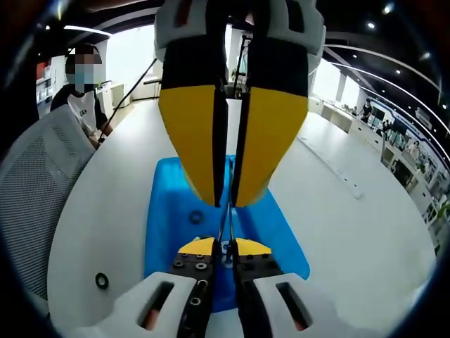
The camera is 15.9 cm above the table.
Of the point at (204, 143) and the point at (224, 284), the point at (204, 143) is higher.
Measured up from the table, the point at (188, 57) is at 16.4 cm.
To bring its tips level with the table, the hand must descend 3.3 cm.
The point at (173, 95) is 15.0 cm above the table.
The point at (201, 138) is 13.6 cm above the table.
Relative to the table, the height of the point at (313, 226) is 0.0 cm.
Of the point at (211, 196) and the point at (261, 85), the point at (261, 85) is higher.
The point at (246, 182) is 12.2 cm above the table.
